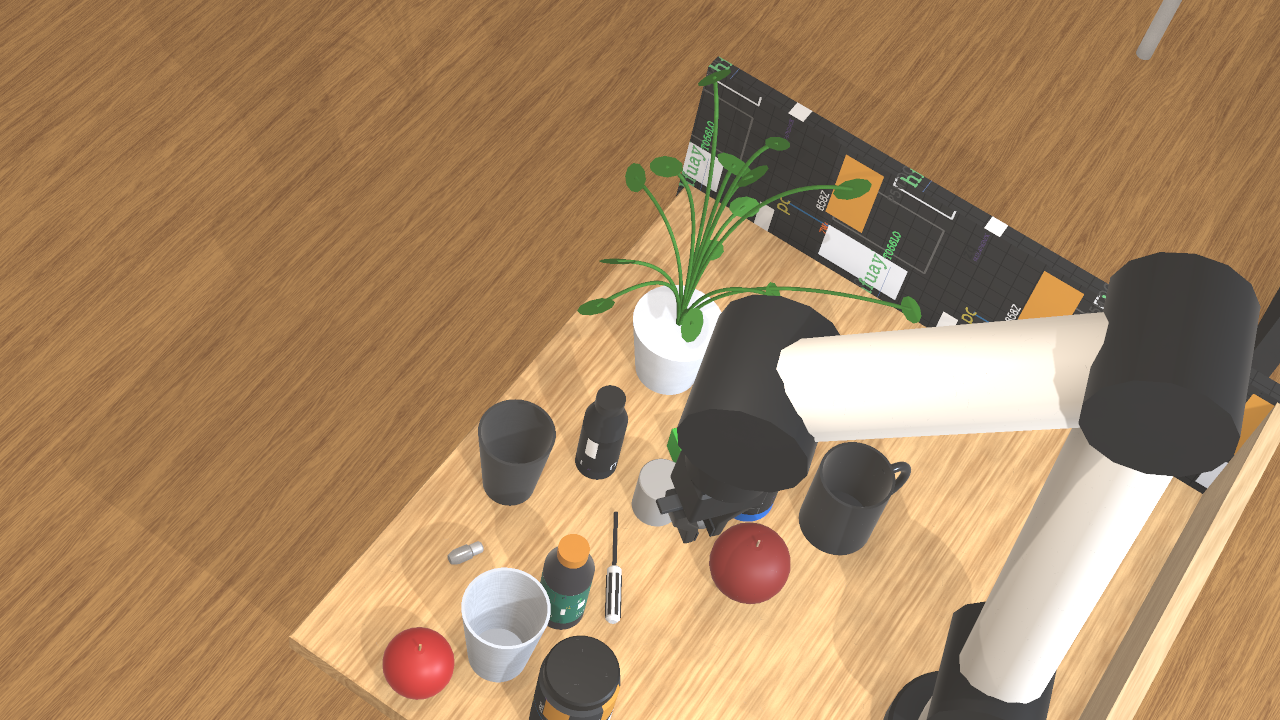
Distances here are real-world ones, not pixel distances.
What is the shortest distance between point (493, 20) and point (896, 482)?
57.28 inches

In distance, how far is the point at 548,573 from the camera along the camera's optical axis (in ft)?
5.667

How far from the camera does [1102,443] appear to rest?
1235mm

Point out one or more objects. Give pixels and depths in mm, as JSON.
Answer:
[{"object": "bottle", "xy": [568, 580], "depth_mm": 1719}, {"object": "plug", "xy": [465, 553], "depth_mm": 1814}]

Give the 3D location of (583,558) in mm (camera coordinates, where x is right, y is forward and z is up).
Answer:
(-53, 1701, -186)

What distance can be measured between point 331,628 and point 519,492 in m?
0.231

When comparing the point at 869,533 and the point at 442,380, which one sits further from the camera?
the point at 442,380

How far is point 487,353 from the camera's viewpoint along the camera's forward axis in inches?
106.06

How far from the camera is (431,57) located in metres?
2.999

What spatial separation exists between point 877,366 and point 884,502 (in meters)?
0.527

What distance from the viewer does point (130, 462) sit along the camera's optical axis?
2513 mm

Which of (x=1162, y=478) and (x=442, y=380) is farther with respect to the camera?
(x=442, y=380)

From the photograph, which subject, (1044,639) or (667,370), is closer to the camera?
(1044,639)

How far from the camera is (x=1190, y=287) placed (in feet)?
3.968

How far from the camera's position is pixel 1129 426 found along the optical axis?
121.1 cm

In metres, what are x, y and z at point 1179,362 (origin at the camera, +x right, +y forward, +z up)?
(0.349, 1.173, -0.002)

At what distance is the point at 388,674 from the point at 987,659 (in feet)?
1.819

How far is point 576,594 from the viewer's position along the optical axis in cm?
173.6
